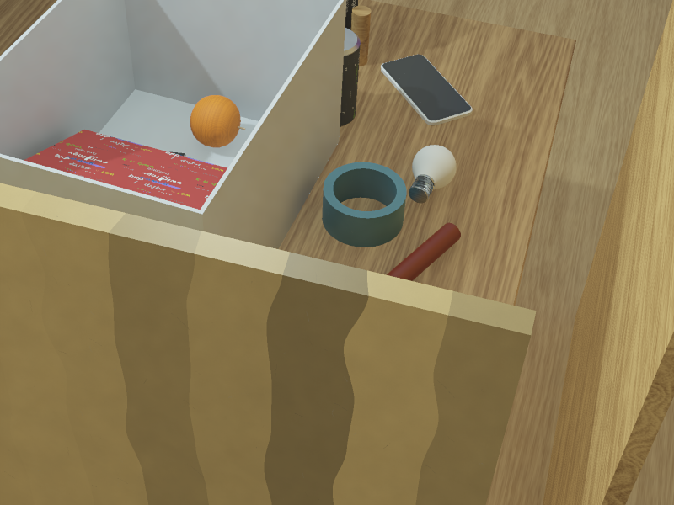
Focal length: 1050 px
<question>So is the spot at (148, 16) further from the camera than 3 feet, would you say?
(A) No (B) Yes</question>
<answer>B</answer>
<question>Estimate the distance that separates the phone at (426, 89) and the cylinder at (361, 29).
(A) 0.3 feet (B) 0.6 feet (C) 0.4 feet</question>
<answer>C</answer>
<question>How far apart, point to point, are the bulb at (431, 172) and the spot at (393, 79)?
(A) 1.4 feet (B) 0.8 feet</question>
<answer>B</answer>
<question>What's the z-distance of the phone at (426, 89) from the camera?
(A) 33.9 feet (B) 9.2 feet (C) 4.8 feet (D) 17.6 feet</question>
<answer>C</answer>
